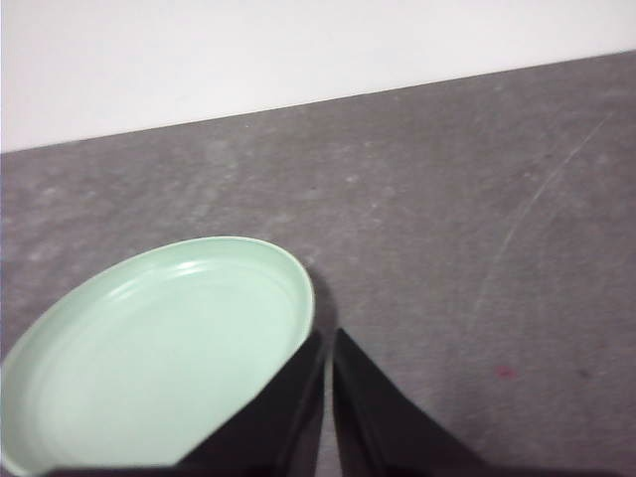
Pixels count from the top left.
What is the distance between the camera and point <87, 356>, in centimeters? Somewhere near 31 centimeters.
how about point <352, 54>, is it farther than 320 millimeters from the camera Yep.
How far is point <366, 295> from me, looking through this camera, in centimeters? Depth: 31 centimeters.
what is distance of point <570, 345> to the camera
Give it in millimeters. Roughly 248 millimeters from the viewpoint.
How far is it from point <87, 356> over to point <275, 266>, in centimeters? Around 14 centimeters.
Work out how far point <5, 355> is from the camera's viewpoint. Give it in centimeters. That's 33 centimeters.
